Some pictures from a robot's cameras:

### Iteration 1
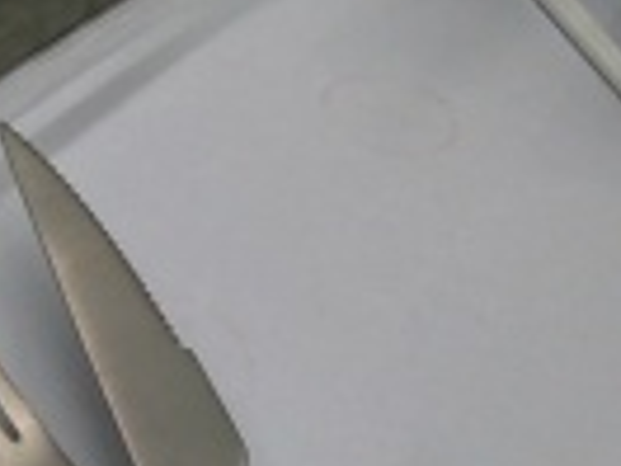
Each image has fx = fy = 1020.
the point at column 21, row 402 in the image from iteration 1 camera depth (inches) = 7.6

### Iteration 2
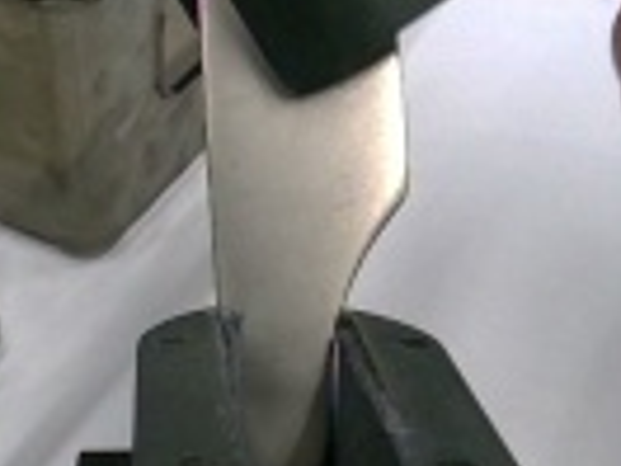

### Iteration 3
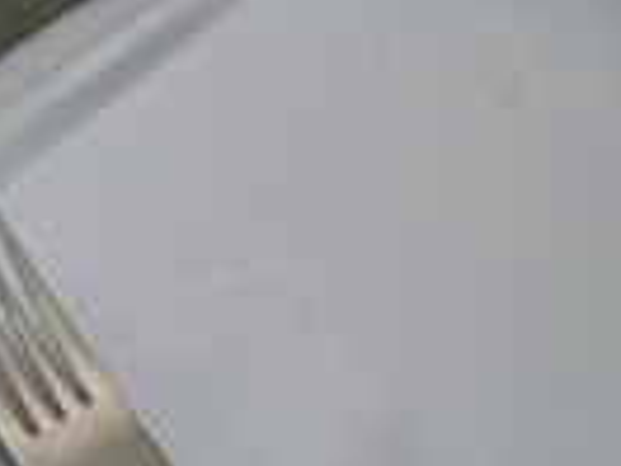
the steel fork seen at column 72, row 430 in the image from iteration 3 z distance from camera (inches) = 7.0
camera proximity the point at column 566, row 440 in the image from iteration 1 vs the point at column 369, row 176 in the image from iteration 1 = point at column 566, row 440 in the image from iteration 1
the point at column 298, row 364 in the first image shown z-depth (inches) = 8.7
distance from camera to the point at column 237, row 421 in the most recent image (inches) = 7.4
